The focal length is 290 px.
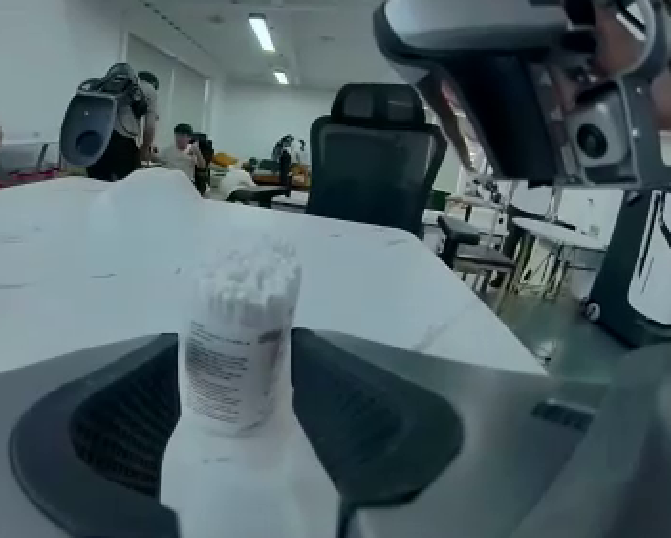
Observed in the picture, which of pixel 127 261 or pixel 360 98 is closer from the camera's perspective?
pixel 127 261

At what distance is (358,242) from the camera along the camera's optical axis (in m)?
0.412

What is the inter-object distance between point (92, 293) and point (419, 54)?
0.246 metres

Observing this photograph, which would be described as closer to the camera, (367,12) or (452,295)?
(452,295)

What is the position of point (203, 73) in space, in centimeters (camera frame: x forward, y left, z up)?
(396.4, 217.7, 346.5)

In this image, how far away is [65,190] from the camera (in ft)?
1.092

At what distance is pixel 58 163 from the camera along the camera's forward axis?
1561 millimetres

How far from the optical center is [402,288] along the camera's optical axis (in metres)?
0.304

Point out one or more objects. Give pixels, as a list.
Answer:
- container [241, 336]

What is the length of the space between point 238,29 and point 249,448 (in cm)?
464.9

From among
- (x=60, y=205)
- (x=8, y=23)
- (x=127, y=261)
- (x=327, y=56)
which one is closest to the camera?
(x=127, y=261)

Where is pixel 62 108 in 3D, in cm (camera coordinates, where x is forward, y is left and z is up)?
(154.7, 243.0, 139.8)

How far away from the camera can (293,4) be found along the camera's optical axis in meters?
2.452

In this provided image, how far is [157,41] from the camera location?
2.573 meters

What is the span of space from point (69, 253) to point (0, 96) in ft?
8.398

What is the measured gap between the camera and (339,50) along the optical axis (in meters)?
3.888

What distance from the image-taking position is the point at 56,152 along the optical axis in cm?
152.6

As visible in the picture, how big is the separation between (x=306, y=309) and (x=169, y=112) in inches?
191.00
